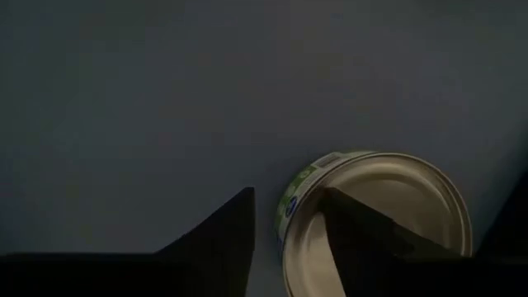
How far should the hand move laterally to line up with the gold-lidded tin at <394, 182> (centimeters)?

4.3 cm to the right to line up with the gold-lidded tin at <394, 182>.

